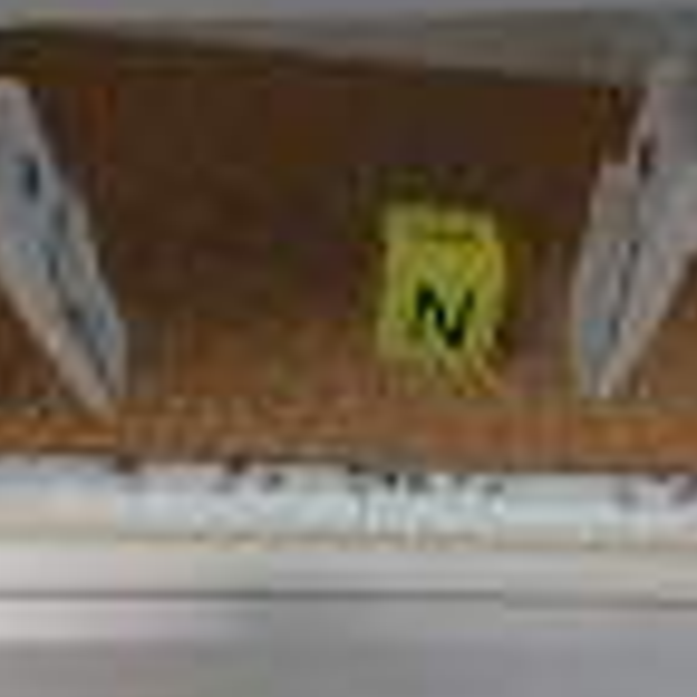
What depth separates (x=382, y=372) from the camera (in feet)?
0.986

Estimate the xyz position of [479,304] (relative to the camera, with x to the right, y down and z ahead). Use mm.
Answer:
(38, -13, 295)

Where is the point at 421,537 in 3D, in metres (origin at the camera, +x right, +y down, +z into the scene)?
(0.019, 0.050, 0.271)

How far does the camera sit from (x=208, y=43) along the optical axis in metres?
0.508

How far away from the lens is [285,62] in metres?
0.501

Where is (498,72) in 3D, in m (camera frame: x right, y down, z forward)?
(0.078, -0.143, 0.525)

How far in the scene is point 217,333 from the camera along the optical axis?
0.307 m

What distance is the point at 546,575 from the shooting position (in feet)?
0.869

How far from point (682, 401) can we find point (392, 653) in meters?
0.123

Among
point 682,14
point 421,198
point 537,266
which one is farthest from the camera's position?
point 682,14

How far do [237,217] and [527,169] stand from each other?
0.136 meters

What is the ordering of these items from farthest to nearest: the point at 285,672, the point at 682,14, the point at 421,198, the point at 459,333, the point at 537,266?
the point at 682,14, the point at 421,198, the point at 537,266, the point at 459,333, the point at 285,672

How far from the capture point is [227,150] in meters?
0.413

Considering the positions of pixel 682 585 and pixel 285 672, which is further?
pixel 682 585

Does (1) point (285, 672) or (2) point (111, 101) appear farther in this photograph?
(2) point (111, 101)

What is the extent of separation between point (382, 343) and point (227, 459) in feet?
0.208

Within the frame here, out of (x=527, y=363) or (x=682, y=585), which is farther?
(x=527, y=363)

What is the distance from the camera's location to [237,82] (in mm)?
472

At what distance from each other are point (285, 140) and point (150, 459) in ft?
0.666

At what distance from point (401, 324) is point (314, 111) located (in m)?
0.190

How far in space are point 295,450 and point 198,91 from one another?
0.243 m

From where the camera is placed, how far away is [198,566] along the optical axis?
25.7 centimetres

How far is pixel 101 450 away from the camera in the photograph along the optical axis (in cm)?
26.2
